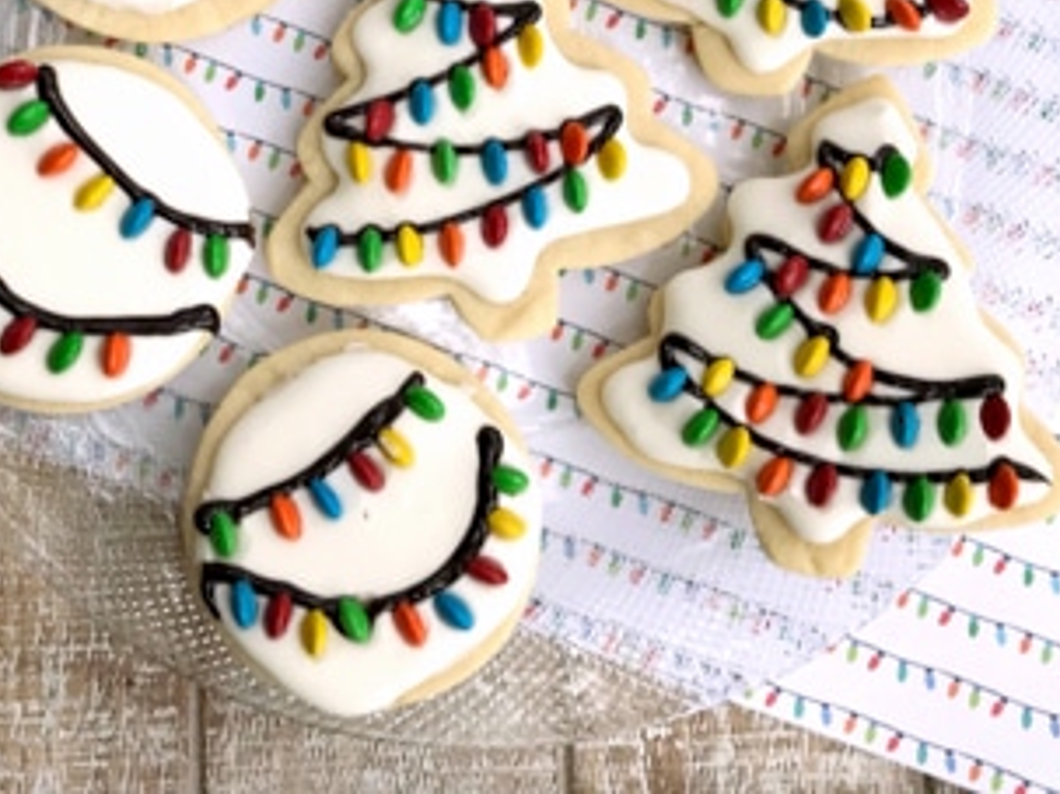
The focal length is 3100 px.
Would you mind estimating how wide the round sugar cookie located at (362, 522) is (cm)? 7.3cm
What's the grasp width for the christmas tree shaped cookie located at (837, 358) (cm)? 8.1cm
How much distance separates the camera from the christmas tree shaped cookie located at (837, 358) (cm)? 65.8cm
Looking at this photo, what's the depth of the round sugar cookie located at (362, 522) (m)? 0.648m
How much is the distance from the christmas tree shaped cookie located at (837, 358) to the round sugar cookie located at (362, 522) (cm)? 10.7cm
